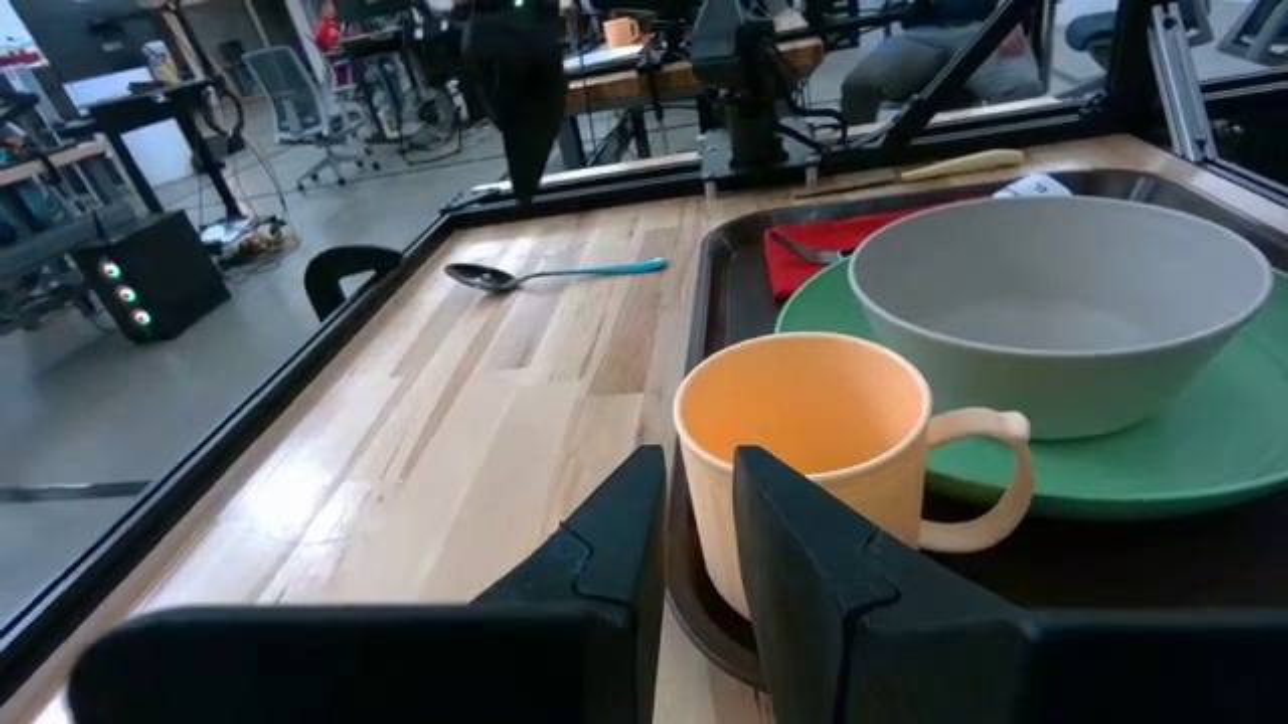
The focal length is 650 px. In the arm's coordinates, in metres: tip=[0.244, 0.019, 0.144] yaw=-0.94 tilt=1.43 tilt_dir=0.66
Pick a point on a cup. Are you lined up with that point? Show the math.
Cup: pixel (806, 433)
Going straight down, the gripper lands: below the image
Gap right in the image ≈ 0.036 m
Gap up in the image ≈ 0.131 m
Image right, in the arm's axes = (cos(yaw), sin(yaw)) = (cos(-0.94), sin(-0.94)) = (0.590, -0.808)
Image up, in the arm's axes = (-sin(yaw), cos(yaw)) = (0.808, 0.590)
Move = gap right * image right + gap up * image up = 0.036 * (0.590, -0.808) + 0.131 * (0.808, 0.590) = (0.127, 0.048) m
Goal = tip + move = (0.244, 0.019) + (0.127, 0.048) = (0.371, 0.067) m
Length of the move = sqrt(0.127^2 + 0.048^2) = 0.136 m
Lined up (within 0.02 m)? 0.136 >= 0.02, so no
